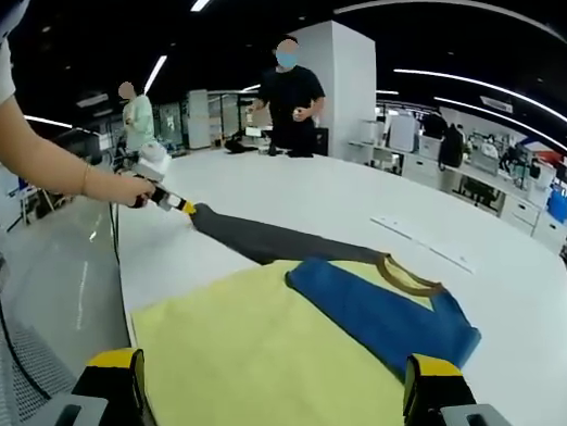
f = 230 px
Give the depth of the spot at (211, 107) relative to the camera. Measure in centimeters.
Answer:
545.2
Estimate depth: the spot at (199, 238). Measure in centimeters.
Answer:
47.4
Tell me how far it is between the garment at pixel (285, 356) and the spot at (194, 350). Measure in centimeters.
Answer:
10.9
